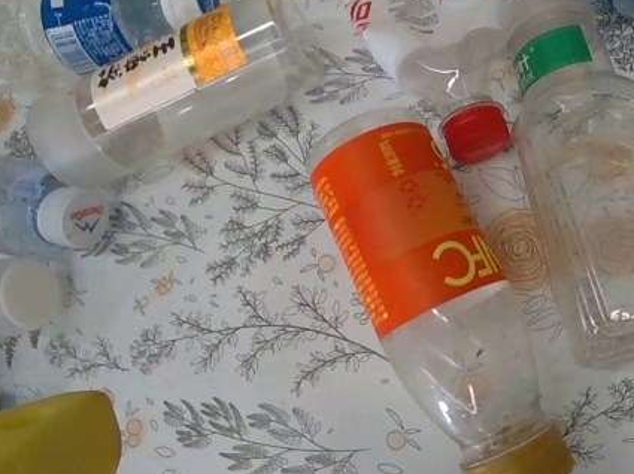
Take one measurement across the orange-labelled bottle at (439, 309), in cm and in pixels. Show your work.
Physical size ≈ 5.3 cm
Edges: (380, 338), (505, 278)
Size in pixels = sqrt((505 - 380)^2 + (338 - 278)^2) = 139 px
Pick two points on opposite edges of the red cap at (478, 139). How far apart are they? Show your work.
Physical size ≈ 2.7 cm
Edges: (466, 106), (486, 159)
Size in pixels = sqrt((486 - 466)^2 + (159 - 106)^2) = 57 px
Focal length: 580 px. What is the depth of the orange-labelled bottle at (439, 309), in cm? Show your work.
Distance from the camera = focal length * physical size / size in pixels = 580 * 5.3 / 139 = 22.1 cm
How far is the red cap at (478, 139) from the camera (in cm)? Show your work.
Distance from the camera = focal length * physical size / size in pixels = 580 * 2.7 / 57 = 27.5 cm
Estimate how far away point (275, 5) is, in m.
0.28
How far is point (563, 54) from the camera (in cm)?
23.7
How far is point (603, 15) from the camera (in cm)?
29.1
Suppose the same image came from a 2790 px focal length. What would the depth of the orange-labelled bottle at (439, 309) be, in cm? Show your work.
Distance from the camera = focal length * physical size / size in pixels = 2790 * 5.3 / 139 = 106.4 cm
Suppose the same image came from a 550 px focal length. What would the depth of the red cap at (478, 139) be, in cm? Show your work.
Distance from the camera = focal length * physical size / size in pixels = 550 * 2.7 / 57 = 26.1 cm
